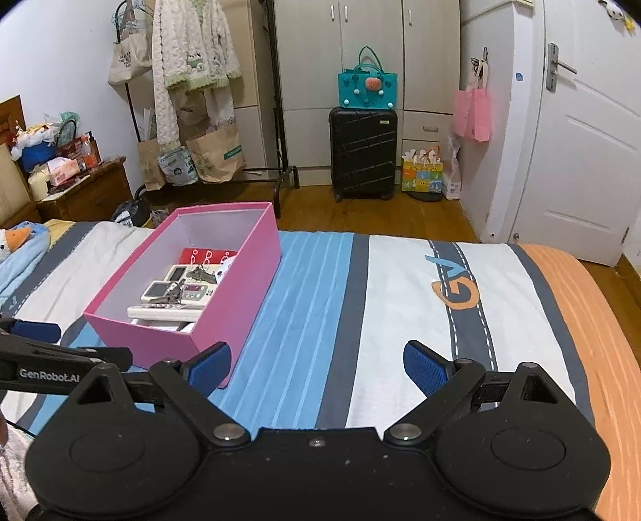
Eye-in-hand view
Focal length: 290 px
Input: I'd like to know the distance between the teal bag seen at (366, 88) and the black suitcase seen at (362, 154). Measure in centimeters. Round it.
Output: About 35 cm, straight-line.
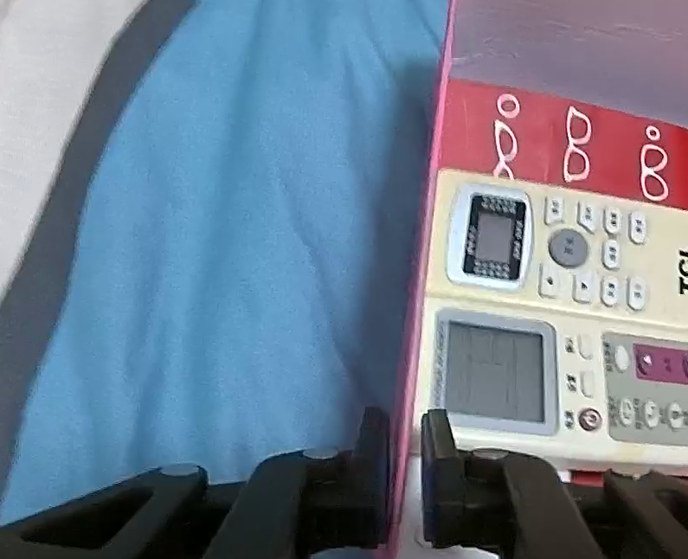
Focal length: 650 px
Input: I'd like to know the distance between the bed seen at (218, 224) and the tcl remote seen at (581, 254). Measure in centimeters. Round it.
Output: About 14 cm, straight-line.
